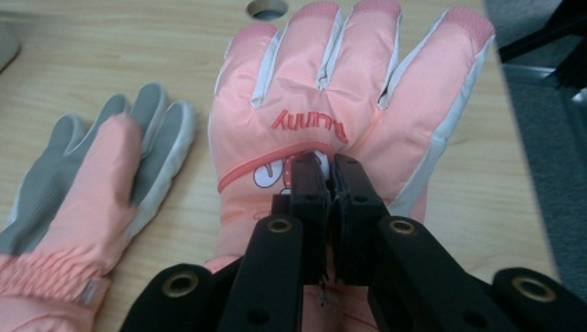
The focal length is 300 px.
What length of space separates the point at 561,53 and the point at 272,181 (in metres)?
1.498

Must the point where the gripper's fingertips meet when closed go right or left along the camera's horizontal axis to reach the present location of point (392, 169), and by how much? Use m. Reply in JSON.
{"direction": "right", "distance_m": 0.032}

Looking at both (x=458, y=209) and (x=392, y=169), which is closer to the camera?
(x=392, y=169)

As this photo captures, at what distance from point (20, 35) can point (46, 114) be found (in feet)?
0.472

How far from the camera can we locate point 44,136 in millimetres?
267

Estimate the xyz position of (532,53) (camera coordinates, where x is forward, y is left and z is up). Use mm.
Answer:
(1136, -910, 428)

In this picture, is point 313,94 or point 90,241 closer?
point 313,94

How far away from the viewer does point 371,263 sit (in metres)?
0.079

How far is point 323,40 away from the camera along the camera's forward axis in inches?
6.11

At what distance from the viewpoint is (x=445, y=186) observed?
230mm

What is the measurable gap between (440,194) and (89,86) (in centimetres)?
33.8

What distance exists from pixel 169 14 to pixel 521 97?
3.814 feet

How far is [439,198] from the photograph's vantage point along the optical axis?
0.738 ft

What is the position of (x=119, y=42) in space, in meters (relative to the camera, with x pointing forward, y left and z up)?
(0.333, 0.193, 0.138)

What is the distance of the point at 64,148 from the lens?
240 mm

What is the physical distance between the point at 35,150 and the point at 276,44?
9.40 inches

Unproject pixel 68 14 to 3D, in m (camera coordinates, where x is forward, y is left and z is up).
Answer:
(0.362, 0.272, 0.184)

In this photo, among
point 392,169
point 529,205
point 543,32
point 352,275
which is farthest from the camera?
point 543,32

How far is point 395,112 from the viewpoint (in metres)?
0.121

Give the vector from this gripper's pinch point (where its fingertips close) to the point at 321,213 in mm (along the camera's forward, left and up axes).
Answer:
(-34, 1, -6)

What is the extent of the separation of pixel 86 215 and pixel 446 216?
239 millimetres

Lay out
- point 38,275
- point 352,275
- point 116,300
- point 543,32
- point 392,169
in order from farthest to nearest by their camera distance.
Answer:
point 543,32
point 116,300
point 38,275
point 392,169
point 352,275

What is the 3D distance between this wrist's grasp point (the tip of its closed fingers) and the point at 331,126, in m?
0.027

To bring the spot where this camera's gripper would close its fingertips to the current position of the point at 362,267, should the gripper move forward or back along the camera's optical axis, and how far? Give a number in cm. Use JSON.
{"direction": "back", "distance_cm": 3.2}

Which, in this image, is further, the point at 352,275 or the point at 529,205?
the point at 529,205

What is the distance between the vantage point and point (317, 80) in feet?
0.477

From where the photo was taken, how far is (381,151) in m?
0.124
